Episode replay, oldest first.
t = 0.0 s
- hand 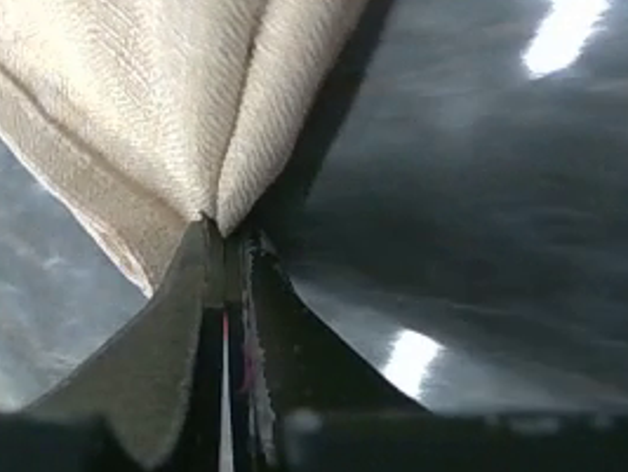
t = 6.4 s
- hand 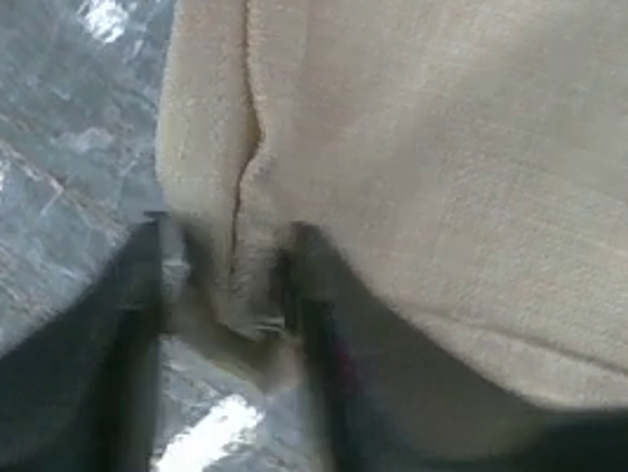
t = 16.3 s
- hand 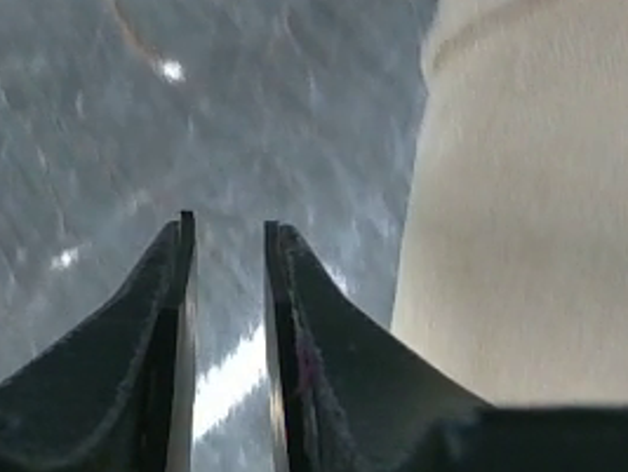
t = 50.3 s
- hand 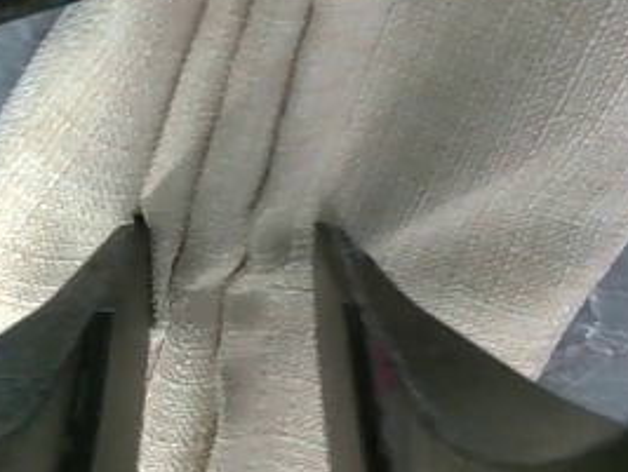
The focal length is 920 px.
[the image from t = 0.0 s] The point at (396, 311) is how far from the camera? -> 0.140 m
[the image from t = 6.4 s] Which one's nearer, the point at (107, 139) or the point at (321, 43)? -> The point at (321, 43)
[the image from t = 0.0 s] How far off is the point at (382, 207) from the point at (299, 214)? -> 0.017 m
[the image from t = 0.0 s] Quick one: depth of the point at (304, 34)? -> 0.123 m
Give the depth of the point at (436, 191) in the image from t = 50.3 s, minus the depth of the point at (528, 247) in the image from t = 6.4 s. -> -0.035 m
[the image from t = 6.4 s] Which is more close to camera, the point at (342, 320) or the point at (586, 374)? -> The point at (342, 320)
